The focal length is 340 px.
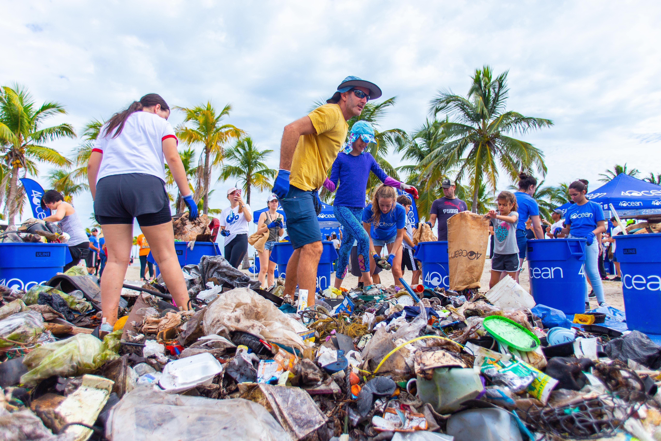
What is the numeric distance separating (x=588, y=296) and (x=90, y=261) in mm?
10438

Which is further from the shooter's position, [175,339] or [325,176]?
[325,176]

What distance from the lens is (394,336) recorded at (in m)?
2.05

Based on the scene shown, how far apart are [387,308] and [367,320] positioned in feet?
1.13

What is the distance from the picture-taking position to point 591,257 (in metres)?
4.75

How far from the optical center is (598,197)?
11508mm

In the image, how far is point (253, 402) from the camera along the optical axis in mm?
1285

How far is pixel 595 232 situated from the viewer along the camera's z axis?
15.4ft

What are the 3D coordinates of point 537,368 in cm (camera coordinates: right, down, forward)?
(100, 72, 163)

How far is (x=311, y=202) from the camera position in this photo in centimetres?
278

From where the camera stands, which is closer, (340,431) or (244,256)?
(340,431)

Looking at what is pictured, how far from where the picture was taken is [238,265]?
5.66 m

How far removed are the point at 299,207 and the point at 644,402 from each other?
7.28 ft

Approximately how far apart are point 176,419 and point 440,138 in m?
23.0

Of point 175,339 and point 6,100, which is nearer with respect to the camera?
point 175,339

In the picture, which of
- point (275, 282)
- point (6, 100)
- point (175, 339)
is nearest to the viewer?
point (175, 339)

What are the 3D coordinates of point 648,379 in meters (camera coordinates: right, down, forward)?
(1.45, 0.73, 1.54)

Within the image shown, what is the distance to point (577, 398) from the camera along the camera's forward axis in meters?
1.35

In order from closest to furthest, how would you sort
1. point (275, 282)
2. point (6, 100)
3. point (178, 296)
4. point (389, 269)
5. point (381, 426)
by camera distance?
point (381, 426), point (178, 296), point (389, 269), point (275, 282), point (6, 100)

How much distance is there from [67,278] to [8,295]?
45cm

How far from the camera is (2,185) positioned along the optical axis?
66.0 ft

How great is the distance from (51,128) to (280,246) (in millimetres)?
23242

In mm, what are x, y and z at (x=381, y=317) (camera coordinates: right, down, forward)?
(400, 761, 2643)
